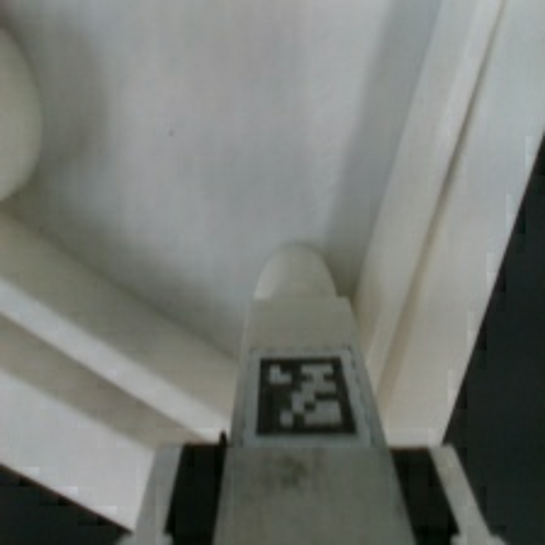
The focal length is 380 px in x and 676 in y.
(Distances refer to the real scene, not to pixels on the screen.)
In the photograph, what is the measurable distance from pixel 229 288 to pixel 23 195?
0.075m

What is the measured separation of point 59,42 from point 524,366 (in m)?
0.186

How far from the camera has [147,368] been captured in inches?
4.83

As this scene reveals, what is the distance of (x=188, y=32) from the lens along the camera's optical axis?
130 millimetres

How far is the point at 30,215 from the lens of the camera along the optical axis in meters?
0.138

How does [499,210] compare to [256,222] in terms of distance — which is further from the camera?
[256,222]

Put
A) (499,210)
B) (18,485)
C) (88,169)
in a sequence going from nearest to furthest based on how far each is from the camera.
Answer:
(499,210), (88,169), (18,485)

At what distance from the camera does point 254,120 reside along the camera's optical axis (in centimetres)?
13.6

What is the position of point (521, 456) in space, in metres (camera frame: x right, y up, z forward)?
(0.104, -0.045, 0.164)

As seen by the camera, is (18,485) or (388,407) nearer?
(388,407)

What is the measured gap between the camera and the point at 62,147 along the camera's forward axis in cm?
13.5

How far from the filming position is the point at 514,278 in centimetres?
14.9

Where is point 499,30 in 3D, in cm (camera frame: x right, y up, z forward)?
(6.2, 3.7, 10.7)

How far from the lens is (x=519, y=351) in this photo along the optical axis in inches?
6.08

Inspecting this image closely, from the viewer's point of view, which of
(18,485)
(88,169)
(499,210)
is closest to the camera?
(499,210)

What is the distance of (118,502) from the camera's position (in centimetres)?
12.8

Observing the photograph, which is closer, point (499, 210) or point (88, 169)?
point (499, 210)

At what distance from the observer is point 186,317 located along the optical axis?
5.71 inches

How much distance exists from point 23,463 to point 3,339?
2.5 centimetres

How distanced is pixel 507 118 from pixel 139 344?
0.392ft

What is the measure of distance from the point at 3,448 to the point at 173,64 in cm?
9.0

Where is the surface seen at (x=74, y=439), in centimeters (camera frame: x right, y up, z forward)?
(-6.6, -3.1, 12.5)
